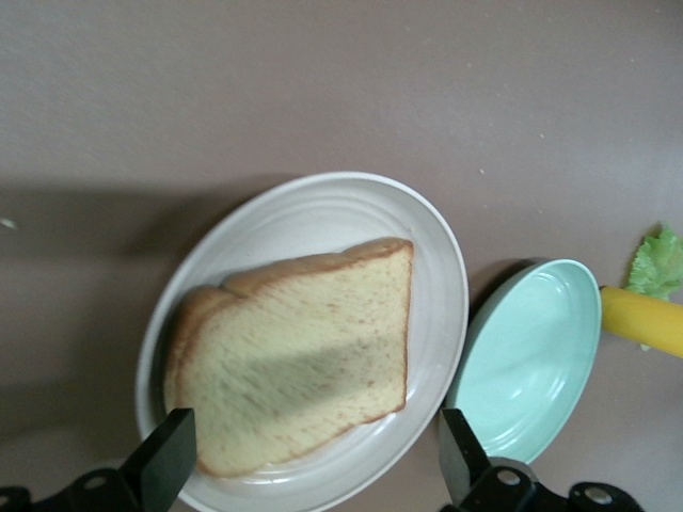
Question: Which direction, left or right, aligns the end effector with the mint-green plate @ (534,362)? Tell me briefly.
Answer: Going by the photo, right.

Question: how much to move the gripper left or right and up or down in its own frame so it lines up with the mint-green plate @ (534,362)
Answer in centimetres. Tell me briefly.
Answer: It's 18.9 centimetres right and 5.4 centimetres down.

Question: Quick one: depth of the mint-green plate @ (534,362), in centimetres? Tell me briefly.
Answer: That's 39.0 centimetres.

